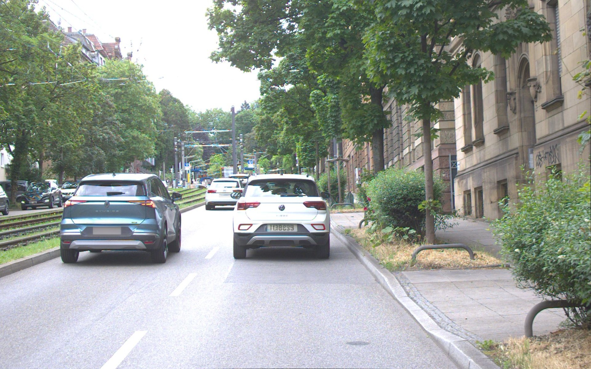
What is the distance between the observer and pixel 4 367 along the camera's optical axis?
8540 mm

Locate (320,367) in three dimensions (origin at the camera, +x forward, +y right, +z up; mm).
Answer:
(8532, 217, -1497)

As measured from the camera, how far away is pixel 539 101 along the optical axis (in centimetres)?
2267

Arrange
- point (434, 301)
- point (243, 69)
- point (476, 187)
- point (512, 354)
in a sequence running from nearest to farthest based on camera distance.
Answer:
1. point (512, 354)
2. point (434, 301)
3. point (243, 69)
4. point (476, 187)

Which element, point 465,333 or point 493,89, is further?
point 493,89

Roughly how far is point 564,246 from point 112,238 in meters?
11.9

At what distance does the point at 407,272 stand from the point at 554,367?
304 inches

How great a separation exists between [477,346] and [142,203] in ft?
30.5

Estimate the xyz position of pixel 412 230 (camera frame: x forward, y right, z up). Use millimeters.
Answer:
(17463, 1976, -811)

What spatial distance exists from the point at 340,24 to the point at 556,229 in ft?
46.3

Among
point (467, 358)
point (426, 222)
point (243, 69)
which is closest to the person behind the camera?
point (467, 358)

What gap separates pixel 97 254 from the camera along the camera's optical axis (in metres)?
16.9

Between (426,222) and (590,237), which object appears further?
(426,222)

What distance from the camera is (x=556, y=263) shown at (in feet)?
21.4

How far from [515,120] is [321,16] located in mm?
5511

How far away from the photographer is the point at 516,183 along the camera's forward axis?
2355 cm

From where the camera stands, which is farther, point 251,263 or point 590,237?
point 251,263

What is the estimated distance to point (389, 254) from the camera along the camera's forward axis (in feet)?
58.2

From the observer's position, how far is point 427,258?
1537 centimetres

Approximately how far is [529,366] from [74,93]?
211 feet

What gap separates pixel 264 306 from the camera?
12496 mm

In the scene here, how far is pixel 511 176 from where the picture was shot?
24.2m

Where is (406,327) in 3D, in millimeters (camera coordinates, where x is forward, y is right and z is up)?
(10654, 1141, -1477)
